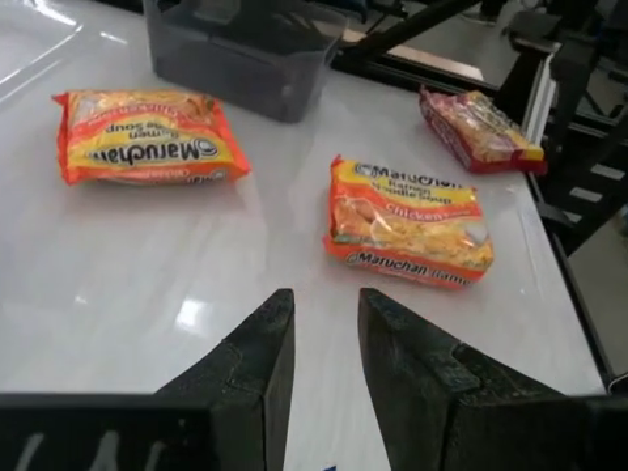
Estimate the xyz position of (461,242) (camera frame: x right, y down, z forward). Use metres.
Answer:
(0.111, 0.006, 0.328)

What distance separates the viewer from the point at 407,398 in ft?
0.241

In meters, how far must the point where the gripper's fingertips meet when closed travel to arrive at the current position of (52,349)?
0.195

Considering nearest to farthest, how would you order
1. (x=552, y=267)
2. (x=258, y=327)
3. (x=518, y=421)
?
(x=518, y=421) < (x=258, y=327) < (x=552, y=267)

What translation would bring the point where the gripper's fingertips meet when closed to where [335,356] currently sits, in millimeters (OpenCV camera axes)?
(10, 57, 163)

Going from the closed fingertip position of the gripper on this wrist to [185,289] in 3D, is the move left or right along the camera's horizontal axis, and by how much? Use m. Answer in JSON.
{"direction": "left", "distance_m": 0.089}

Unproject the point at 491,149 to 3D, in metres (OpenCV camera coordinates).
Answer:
(0.186, -0.090, 0.459)

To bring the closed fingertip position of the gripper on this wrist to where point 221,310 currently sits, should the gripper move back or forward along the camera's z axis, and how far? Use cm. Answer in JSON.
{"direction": "forward", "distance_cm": 16.4}

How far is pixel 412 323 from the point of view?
0.084m

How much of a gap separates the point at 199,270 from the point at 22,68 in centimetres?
30.6

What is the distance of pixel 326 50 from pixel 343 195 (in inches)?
6.23

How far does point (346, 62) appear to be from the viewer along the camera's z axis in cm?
57.5

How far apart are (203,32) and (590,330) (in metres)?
0.435

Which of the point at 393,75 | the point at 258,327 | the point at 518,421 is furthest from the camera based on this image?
the point at 393,75

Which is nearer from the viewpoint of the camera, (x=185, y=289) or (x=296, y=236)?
(x=185, y=289)

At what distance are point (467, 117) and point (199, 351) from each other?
40.1cm

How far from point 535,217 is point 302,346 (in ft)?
0.971

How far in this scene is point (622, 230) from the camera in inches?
83.54

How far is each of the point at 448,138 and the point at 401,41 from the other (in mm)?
157

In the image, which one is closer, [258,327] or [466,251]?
[258,327]

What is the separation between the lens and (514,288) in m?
0.359

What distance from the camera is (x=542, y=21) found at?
0.343 metres

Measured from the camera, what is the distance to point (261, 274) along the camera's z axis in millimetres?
303

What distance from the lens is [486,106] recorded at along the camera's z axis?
0.524m

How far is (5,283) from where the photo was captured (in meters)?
0.246

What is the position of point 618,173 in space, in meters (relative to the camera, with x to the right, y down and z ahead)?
(0.431, -0.088, 0.625)

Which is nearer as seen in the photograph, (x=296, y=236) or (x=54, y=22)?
(x=296, y=236)
